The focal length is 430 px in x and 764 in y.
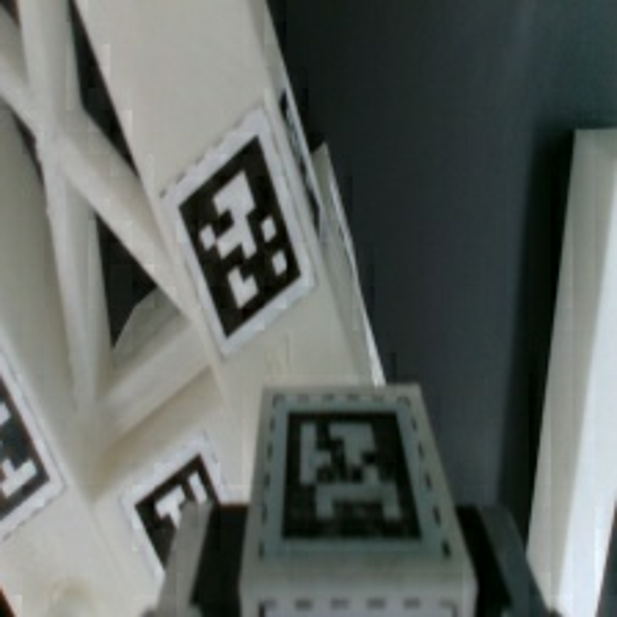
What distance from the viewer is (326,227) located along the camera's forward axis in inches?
5.27

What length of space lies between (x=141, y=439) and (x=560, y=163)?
0.180 m

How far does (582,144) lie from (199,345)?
0.163 m

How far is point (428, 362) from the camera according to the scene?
0.699 feet

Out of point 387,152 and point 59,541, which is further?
point 387,152

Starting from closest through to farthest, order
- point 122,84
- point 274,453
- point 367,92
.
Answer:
point 274,453, point 122,84, point 367,92

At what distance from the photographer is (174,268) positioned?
0.364 feet

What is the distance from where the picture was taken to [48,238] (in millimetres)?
124

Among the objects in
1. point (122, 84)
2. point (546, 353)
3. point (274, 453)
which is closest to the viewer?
point (274, 453)

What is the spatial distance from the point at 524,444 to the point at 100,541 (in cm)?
19.7

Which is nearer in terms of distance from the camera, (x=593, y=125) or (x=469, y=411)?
(x=593, y=125)

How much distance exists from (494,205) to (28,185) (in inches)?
6.98

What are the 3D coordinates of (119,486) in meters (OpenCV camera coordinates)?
(-0.052, 0.027, 0.117)

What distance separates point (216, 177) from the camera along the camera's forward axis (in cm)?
10.5

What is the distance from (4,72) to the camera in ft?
0.348

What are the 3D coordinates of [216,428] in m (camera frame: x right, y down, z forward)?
(-0.025, 0.018, 0.114)

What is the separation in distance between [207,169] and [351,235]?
10.3cm

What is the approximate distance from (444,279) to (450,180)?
0.087 ft

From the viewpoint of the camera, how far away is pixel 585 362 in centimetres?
18.3

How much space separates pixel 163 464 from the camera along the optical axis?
11.5cm

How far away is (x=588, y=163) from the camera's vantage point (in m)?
0.178

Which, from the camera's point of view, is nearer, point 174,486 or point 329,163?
point 174,486

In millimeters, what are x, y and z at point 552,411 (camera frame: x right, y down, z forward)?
(115, 29, 210)
